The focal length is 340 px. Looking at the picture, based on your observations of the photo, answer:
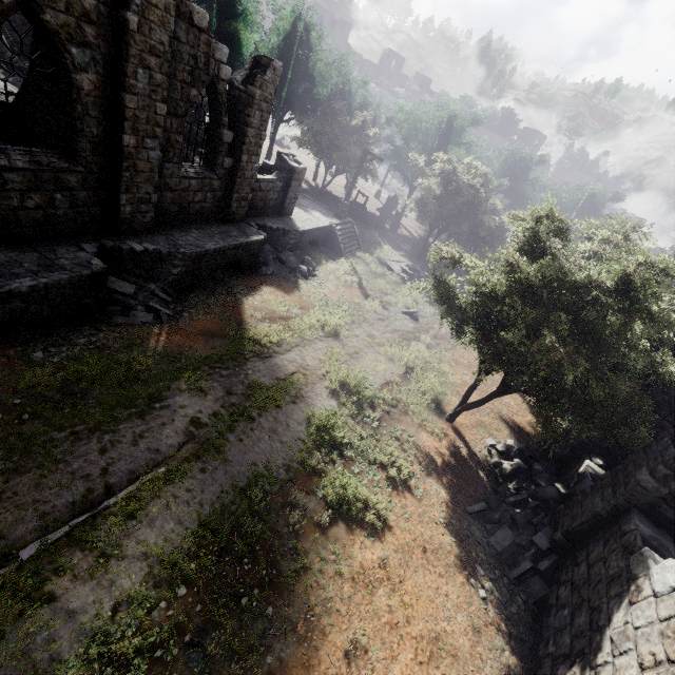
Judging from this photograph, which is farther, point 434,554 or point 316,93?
point 316,93

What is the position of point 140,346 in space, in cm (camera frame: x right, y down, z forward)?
(-546, 25, 937)

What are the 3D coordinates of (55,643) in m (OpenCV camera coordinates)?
(-3.73, 4.05, 4.46)

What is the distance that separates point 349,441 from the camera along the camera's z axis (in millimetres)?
9609

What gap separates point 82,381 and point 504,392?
11915 mm

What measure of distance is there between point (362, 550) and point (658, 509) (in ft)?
21.1

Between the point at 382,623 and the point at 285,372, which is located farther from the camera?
the point at 285,372

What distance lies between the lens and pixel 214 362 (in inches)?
394

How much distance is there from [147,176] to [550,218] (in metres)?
11.8

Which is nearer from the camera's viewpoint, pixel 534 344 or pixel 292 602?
pixel 292 602

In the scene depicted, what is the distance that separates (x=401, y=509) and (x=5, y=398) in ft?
29.7

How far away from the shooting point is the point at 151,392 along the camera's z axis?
8242 millimetres

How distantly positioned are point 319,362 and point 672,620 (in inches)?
383

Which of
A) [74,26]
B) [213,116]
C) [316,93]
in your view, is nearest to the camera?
[74,26]

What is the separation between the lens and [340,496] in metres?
7.95

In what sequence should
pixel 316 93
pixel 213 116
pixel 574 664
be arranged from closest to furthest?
pixel 574 664 → pixel 213 116 → pixel 316 93

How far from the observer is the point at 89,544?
5.41 m

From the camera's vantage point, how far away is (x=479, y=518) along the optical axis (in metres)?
9.38

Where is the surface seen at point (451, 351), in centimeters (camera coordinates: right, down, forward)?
(612, 76, 1805)

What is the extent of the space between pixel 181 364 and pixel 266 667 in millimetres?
6929

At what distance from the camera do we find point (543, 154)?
40.8 meters

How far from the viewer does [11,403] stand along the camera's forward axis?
22.2 ft

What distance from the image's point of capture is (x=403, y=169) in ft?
129
